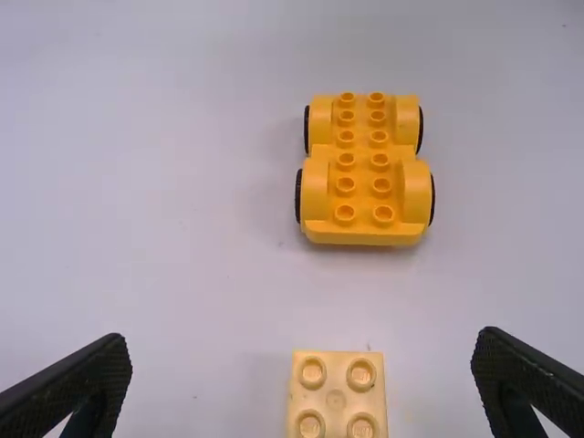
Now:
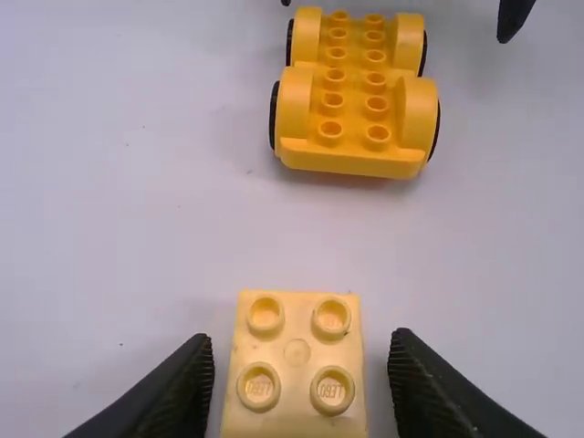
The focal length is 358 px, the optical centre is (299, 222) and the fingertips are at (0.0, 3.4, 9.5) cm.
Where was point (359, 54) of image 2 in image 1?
[365, 134]
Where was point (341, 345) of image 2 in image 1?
[369, 395]
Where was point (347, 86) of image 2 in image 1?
[356, 167]
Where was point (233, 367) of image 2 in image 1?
[290, 411]
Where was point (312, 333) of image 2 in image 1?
[347, 385]
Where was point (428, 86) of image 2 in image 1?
[422, 167]
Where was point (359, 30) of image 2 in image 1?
[365, 110]
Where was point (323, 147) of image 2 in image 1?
[340, 227]
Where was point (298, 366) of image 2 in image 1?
[337, 411]
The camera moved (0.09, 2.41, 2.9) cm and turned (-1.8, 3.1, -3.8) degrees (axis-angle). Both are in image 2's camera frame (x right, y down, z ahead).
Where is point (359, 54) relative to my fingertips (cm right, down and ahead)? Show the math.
Match in image 1: (365, 134)
Lens distortion: small
Without the rotation = (365, 134) rotated by (1.8, -3.1, 3.8) degrees = (352, 127)
Parallax in y = 127 − 54 = 73 px
Pixels from centre = 127 − 222 = -95 px
Depth = (focal length × move down − pixels from centre × move ahead) / parallax = (358 × 2.41 − (-95) × 2.9) / 73 = (862.78 − (-275.5)) / 73 = 1138.28 / 73 = 15.6 cm
Right of the camera = (x − centre x) × depth / focal length = (359 − 299) × 15.6 / 358 = 2.6 cm
Down from the camera = (y − centre y) × depth / focal length = (54 − 222) × 15.6 / 358 = -7.3 cm
Offset = (right, down, depth) − fingertips = (2.6, -7.3, 15.6) − (0.0, 3.4, 9.5) = (2.6, -10.7, 6.1) cm
If I closed now, would that point be between the fingertips? no
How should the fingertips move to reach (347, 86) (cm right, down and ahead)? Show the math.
Match in image 1: (356, 167)
Lens distortion: small
Without the rotation = (356, 167) rotated by (1.8, -3.1, 3.8) degrees = (340, 159)
Parallax in y = 159 − 86 = 73 px
Pixels from centre = 159 − 222 = -63 px
Depth = (focal length × move down − pixels from centre × move ahead) / parallax = (358 × 2.41 − (-63) × 2.9) / 73 = (862.78 − (-182.7)) / 73 = 1045.48 / 73 = 14.3 cm
Right of the camera = (x − centre x) × depth / focal length = (347 − 299) × 14.3 / 358 = 1.9 cm
Down from the camera = (y − centre y) × depth / focal length = (86 − 222) × 14.3 / 358 = -5.4 cm
Offset = (right, down, depth) − fingertips = (1.9, -5.4, 14.3) − (0.0, 3.4, 9.5) = (1.9, -8.8, 4.8) cm
If I closed now, would that point be between the fingertips? no
